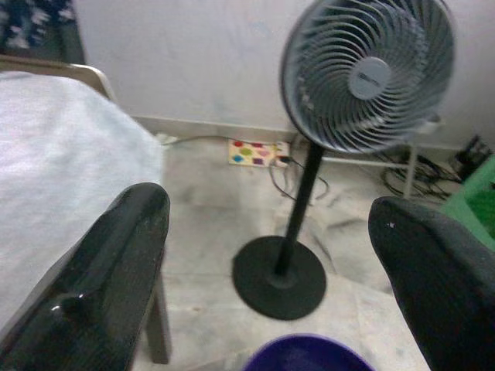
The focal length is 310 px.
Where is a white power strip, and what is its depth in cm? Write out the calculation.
Location: (258, 152)
Edge pixels: (228, 152), (288, 155)
Span in pixels = √((288 - 228)² + (155 - 152)²) = 60 px
Physical span ≈ 27.1 cm
Depth = focal length · physical span / span in pixels = 310 · 27.1 / 60 = 140.0 cm
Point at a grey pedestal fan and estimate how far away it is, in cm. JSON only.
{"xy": [364, 74], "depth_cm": 46.3}
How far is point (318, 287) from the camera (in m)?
0.933
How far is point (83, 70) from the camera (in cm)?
29.0
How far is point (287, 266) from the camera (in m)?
0.910
